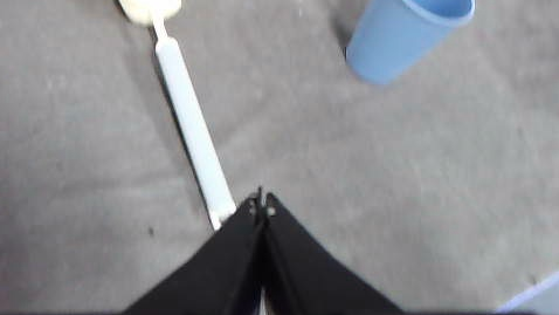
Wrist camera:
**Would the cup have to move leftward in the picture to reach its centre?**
yes

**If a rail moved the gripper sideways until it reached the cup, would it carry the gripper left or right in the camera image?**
right

